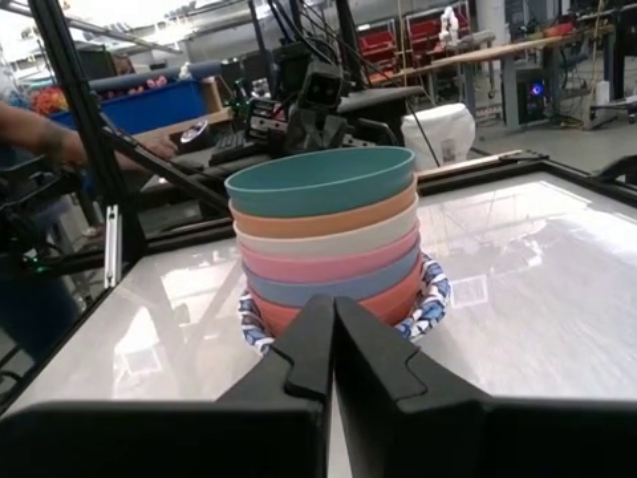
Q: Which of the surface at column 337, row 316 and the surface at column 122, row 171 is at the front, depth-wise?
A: The surface at column 337, row 316.
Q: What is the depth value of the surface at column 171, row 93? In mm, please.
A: 2781 millimetres.
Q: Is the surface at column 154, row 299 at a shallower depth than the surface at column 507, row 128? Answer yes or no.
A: Yes.
